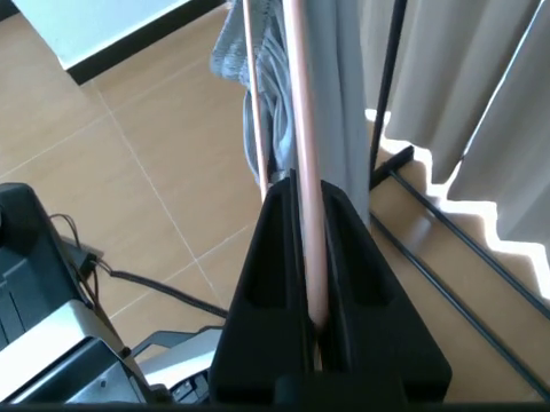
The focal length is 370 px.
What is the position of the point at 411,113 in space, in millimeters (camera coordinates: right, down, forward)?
(421, -283, 1132)

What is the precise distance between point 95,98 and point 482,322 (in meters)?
1.78

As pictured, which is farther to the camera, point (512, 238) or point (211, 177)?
point (211, 177)

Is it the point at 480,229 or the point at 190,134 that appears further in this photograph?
the point at 190,134

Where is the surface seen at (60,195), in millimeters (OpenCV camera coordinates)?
(-871, -44, 1502)

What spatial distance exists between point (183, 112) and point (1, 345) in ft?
4.30

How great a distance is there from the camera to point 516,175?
889 mm

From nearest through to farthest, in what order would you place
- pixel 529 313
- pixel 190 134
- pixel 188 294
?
pixel 529 313, pixel 188 294, pixel 190 134

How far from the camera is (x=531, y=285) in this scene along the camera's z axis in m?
1.02

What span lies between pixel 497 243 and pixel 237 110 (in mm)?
1057

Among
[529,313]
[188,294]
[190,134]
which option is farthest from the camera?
[190,134]

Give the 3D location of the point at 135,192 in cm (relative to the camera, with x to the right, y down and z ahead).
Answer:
(-53.8, -5.1, 143.7)

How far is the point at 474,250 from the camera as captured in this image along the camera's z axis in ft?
3.58

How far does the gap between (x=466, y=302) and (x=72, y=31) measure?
1.88 m

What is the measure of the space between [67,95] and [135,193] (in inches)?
29.50

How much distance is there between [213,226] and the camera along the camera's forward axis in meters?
1.31

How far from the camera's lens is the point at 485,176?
3.322ft

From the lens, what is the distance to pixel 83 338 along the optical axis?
38.9 centimetres

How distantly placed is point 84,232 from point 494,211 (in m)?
1.39

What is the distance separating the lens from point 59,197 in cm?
149.5

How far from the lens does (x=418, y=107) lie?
1091 millimetres

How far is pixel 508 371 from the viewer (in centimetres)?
94.5

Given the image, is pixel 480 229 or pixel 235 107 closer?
pixel 480 229
